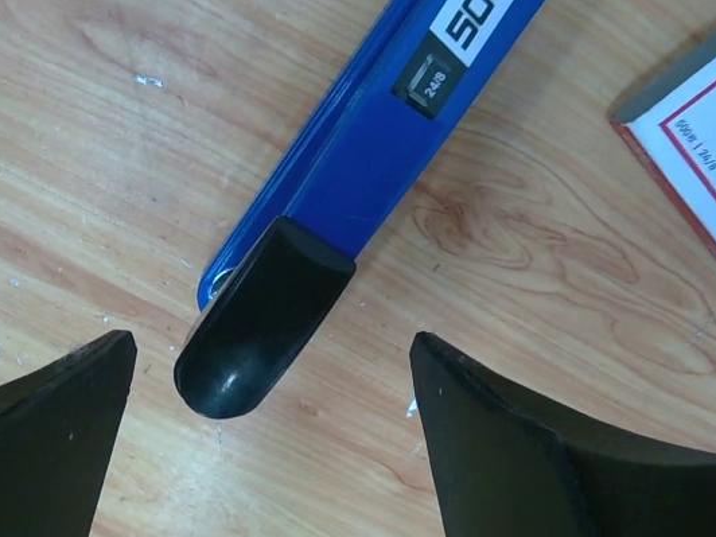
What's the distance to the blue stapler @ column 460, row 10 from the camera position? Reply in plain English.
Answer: The distance from the camera to the blue stapler @ column 460, row 10 is 0.120 meters.
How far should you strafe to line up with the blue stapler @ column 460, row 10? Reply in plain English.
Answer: The left/right gap between the gripper fingers and the blue stapler @ column 460, row 10 measures 0.045 meters to the right.
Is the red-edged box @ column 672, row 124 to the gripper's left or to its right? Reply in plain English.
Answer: To grasp the red-edged box @ column 672, row 124, the jaws have to slide right.
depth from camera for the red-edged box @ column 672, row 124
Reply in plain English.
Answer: The image puts the red-edged box @ column 672, row 124 at a depth of 0.147 meters.
